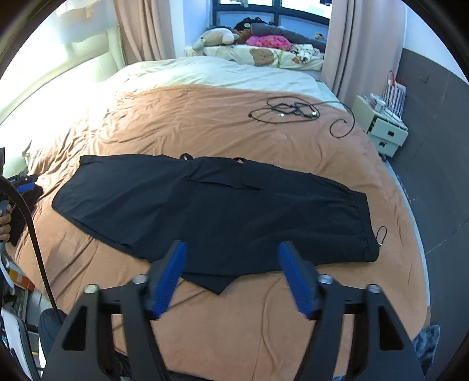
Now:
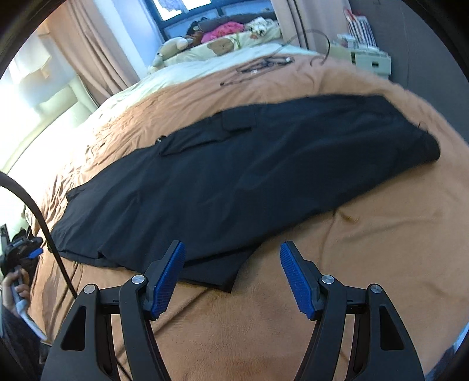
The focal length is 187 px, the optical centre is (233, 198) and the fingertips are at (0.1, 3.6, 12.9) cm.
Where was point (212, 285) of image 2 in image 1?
[208, 289]
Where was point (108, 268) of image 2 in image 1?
[131, 255]
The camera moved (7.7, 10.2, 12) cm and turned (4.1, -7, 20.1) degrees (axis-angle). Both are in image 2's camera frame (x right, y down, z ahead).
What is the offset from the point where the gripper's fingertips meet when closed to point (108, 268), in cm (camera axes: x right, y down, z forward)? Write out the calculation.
Same point in image 1: (131, 255)
Lens distortion: too large to triangulate
Estimated depth ≈ 24.4 cm
Right of the camera ≈ -20.7 cm
Down from the camera ≈ 11.6 cm
From the fingertips = (right, down, depth) - fingertips = (-20.7, 11.6, 24.4) - (0.1, 3.6, 12.9) = (-20.8, 8.0, 11.5) cm
If I closed now, would that point be between the fingertips? no
